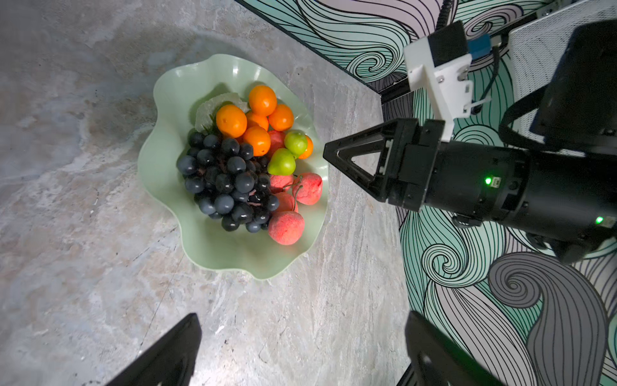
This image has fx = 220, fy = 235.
Which of the two, the part-filled fruit bowl @ (230, 154) or the orange @ (262, 97), is physically smaller? -> the orange
In the camera's frame, what displacement brings the mint-green fruit bowl @ (217, 250) to where the part-filled fruit bowl @ (230, 154) is? Give left/right, up/down and forward/back. Answer in cm. -> right: 0.8 centimetres, up: 9.0 centimetres and forward: 1.4 centimetres
To drag the mint-green fruit bowl @ (217, 250) across to the orange @ (262, 97), does it go up or down in the image? -> up
